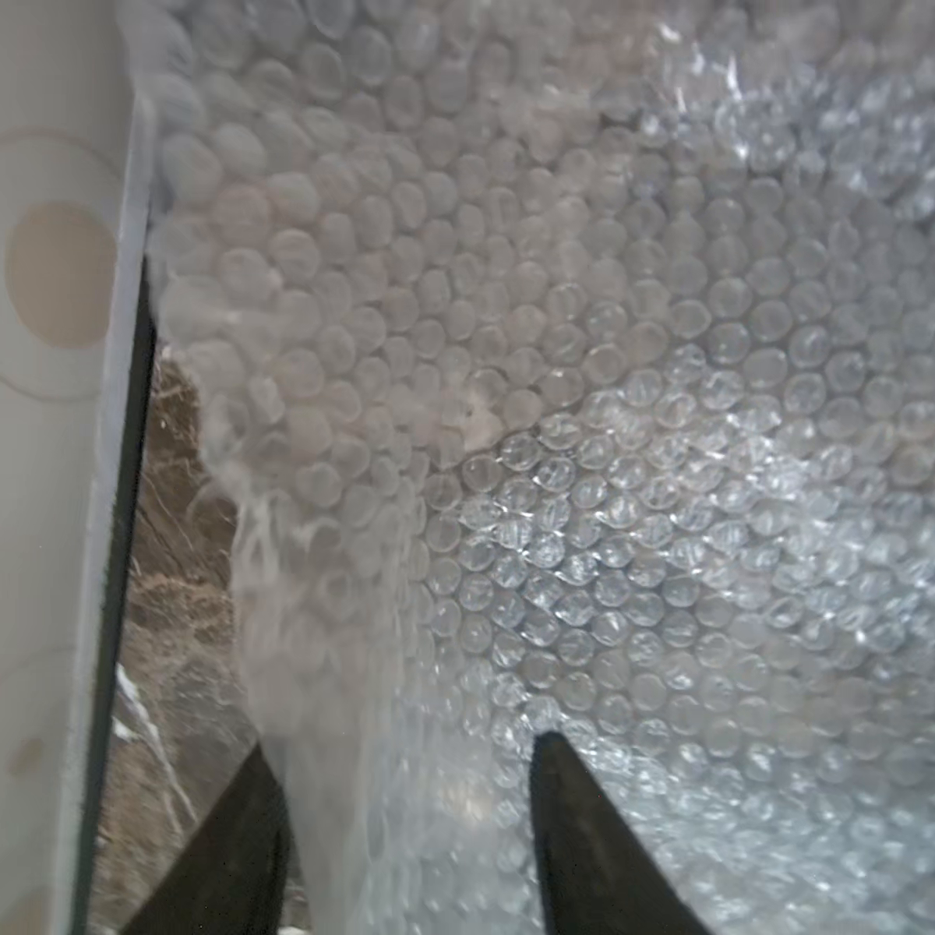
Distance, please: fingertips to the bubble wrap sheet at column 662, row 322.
About 5.2 inches from the bubble wrap sheet at column 662, row 322.
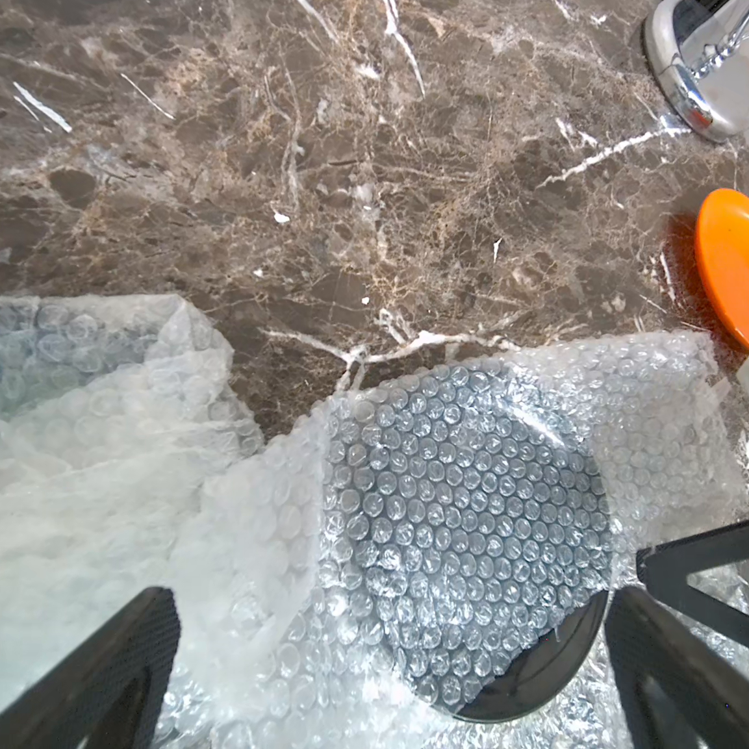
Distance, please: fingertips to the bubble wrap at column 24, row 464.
About 4.5 inches from the bubble wrap at column 24, row 464.
